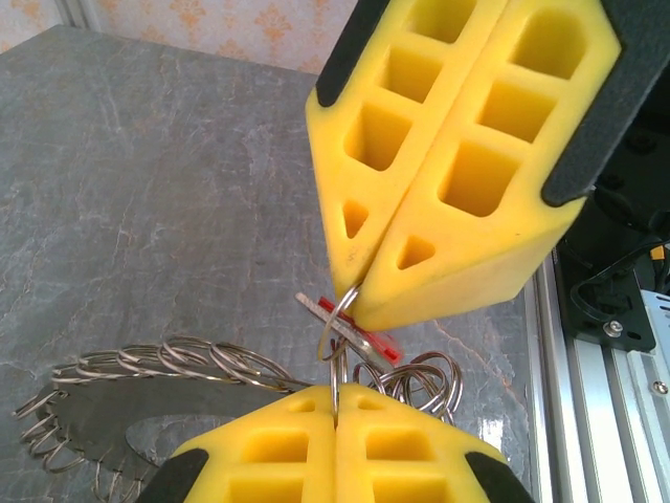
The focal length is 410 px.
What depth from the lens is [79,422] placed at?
13.5 cm

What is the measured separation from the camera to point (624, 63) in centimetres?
6.1

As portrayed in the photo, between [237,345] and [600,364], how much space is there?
11.27 inches

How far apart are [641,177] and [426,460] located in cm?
31.2

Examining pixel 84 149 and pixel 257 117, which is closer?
pixel 84 149

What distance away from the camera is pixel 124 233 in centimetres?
37.2

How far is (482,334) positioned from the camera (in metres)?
0.33

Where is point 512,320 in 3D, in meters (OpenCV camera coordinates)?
(0.153, 0.057, 0.343)

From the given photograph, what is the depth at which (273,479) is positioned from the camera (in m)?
0.06

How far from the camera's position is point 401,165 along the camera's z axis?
0.07 meters

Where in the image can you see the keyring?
(110, 413)

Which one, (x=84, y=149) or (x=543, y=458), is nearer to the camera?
(x=543, y=458)

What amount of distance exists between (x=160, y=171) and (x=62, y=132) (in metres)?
0.14

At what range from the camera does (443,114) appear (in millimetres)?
68

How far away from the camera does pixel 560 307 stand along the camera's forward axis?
1.161 ft

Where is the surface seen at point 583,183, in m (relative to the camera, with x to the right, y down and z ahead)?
(0.037, -0.010, 0.060)

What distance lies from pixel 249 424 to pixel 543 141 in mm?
68

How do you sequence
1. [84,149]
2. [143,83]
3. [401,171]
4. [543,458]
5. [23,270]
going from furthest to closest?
[143,83]
[84,149]
[23,270]
[543,458]
[401,171]
